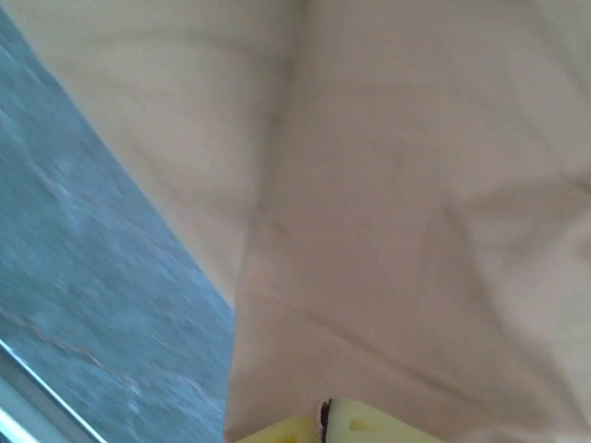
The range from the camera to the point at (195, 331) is 0.153 m.
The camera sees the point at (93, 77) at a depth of 0.125 m.
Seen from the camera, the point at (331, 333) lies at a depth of 0.144 m.
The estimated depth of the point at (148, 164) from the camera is 0.133 m.
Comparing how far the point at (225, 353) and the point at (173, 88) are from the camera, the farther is the point at (225, 353).
